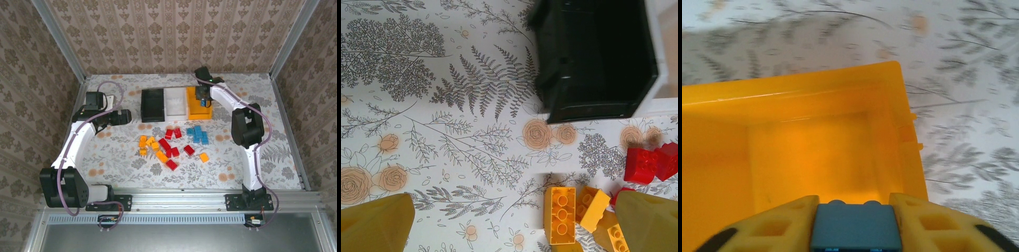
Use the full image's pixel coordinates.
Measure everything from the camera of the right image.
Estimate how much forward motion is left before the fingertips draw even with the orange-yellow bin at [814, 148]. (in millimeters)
74 millimeters

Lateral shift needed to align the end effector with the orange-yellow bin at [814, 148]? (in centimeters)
left by 3.1 centimeters

